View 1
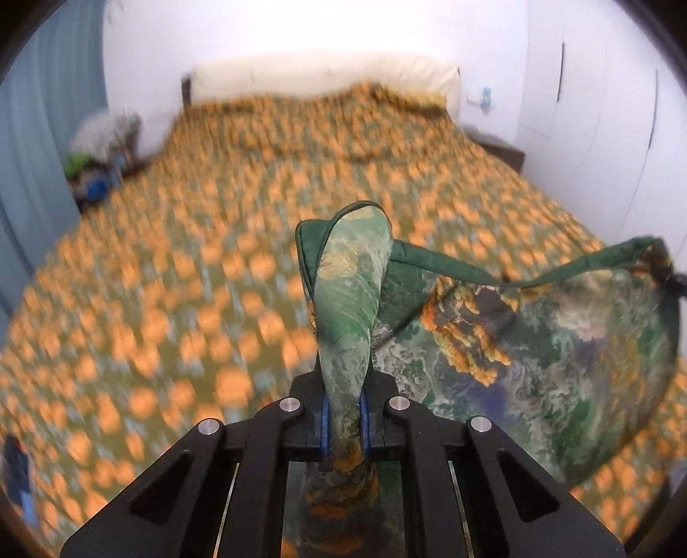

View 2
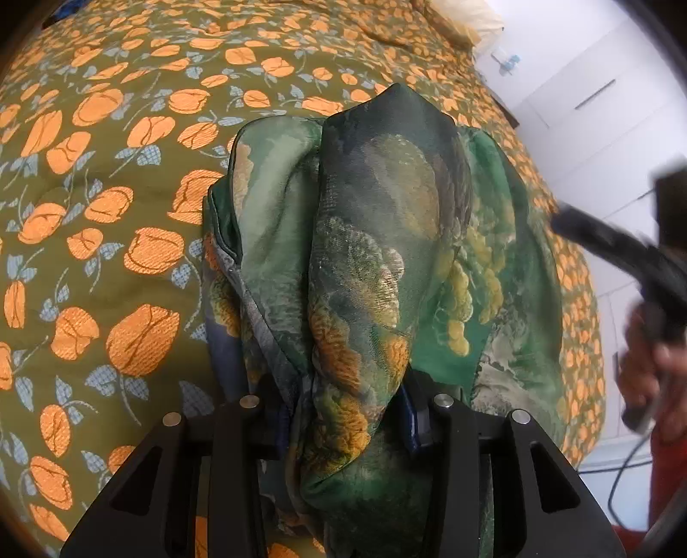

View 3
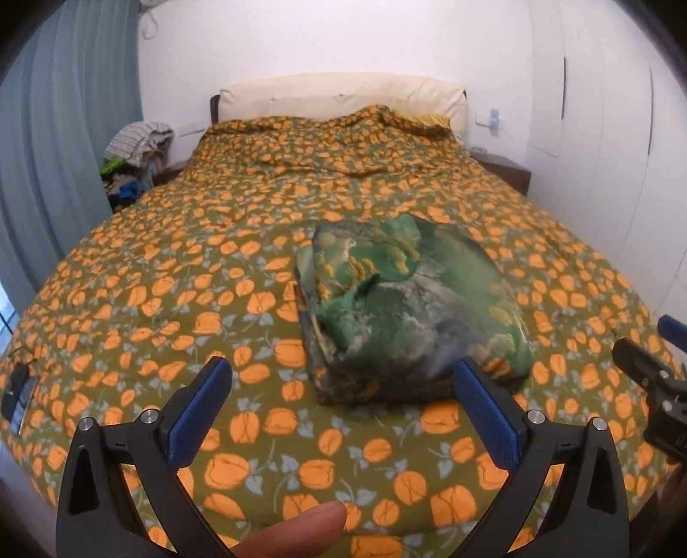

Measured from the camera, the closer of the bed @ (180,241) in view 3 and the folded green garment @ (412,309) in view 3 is the folded green garment.
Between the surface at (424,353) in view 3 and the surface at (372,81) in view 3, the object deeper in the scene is the surface at (372,81) in view 3.
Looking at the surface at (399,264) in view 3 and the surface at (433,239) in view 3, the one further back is the surface at (433,239) in view 3.
